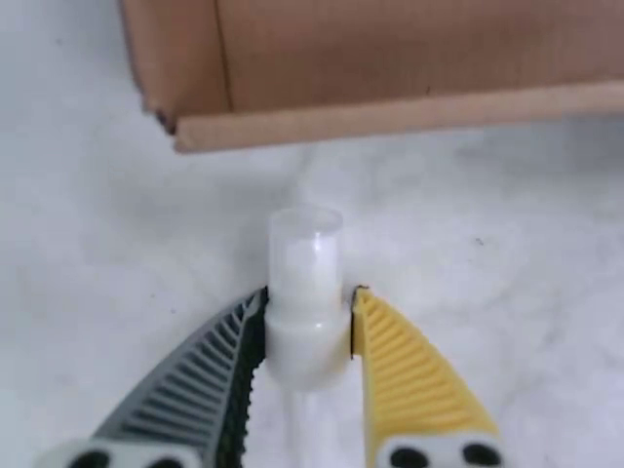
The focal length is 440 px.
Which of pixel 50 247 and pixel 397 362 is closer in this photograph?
pixel 397 362

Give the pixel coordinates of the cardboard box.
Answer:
(390, 111)

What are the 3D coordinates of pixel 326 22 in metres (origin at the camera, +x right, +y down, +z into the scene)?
(0.003, -0.056, 0.116)

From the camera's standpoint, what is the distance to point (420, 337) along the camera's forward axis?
105mm

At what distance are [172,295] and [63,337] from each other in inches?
1.38

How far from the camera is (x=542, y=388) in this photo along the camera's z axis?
0.144 m

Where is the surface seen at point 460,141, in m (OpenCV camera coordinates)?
(0.042, -0.027, 0.127)

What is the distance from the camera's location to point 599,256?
13.5 centimetres

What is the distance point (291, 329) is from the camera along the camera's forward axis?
111 millimetres

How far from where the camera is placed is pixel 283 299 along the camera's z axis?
113 mm

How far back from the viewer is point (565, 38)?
119 millimetres

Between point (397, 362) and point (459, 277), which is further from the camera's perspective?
point (459, 277)

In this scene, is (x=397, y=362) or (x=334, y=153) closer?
(x=397, y=362)

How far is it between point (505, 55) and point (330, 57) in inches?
1.88

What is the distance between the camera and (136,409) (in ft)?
0.275

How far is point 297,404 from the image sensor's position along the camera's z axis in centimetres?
14.0

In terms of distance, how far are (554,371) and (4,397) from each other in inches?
6.83

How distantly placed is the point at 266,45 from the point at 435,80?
46mm
